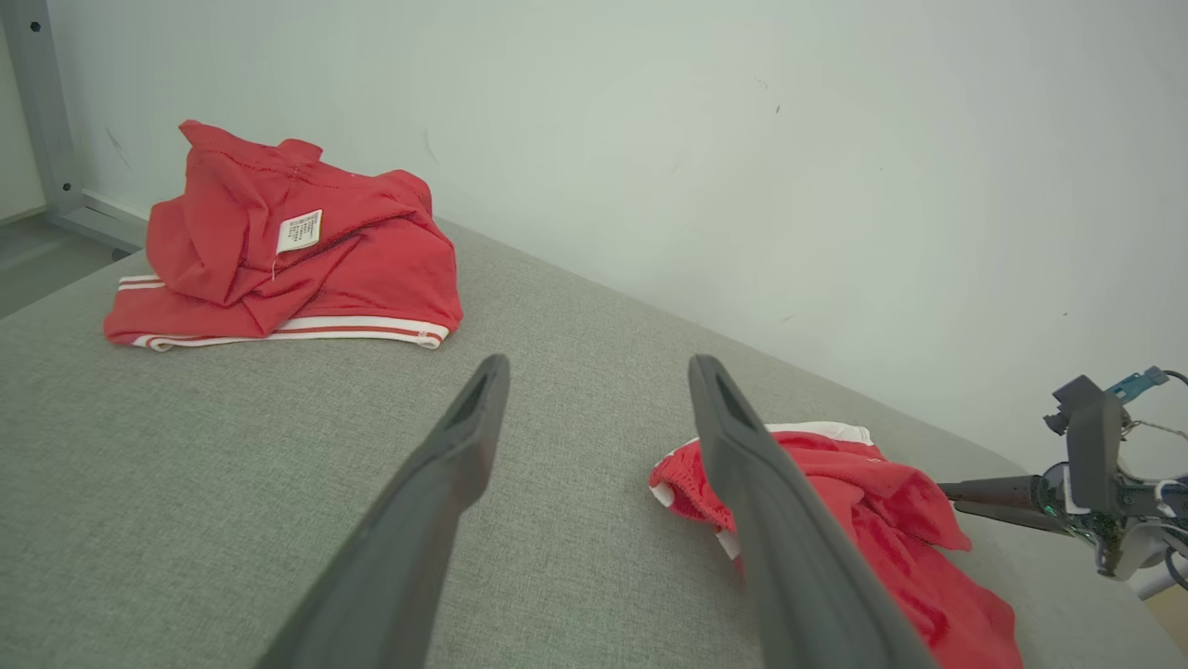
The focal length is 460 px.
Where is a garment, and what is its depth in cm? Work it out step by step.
Location: (356, 280)
Edges: (148, 230), (456, 288)
Apparent size = sqrt((456 - 148)^2 + (288 - 230)^2) = 313 px
Physical size: about 19.3 cm
Depth = focal length * physical size / apparent size = 460 * 19.3 / 313 = 28.4 cm
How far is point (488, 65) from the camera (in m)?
0.554
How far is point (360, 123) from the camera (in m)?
0.597
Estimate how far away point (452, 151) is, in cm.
60.7
